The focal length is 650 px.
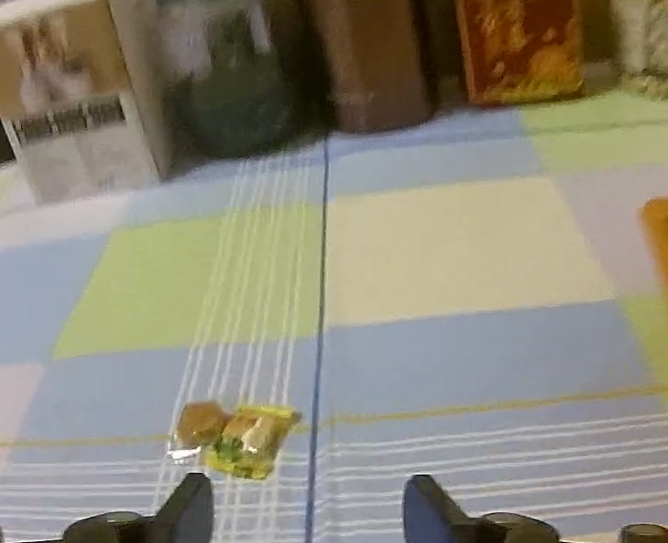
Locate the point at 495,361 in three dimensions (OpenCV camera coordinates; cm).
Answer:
(8.3, 4.5, 32.9)

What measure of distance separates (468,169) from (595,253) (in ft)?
0.448

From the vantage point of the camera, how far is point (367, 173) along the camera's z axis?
0.511 meters

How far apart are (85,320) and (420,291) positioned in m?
0.220

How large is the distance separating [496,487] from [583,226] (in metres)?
0.207

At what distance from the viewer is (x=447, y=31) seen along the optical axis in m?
0.569

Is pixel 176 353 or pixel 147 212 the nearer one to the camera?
pixel 176 353

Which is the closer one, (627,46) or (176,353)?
(176,353)

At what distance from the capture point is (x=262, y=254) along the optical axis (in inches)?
17.61

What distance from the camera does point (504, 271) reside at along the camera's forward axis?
0.385 meters

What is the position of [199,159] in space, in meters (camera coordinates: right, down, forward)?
(-0.121, -0.103, 0.586)

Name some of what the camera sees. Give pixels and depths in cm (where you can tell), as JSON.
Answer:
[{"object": "clear jar", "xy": [664, 19]}, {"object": "green jar", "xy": [225, 67], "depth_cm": 52.1}, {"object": "white box", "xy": [81, 76], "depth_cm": 49.5}, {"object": "brown canister", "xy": [361, 24], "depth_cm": 50.9}, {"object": "red box", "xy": [519, 15], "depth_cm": 50.3}]

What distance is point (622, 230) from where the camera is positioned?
39.6 cm

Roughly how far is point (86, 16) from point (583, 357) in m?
0.429

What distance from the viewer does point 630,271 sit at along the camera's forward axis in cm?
36.4

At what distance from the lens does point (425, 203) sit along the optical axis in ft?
1.513

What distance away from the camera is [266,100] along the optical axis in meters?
0.539

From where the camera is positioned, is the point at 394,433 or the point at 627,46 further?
the point at 627,46
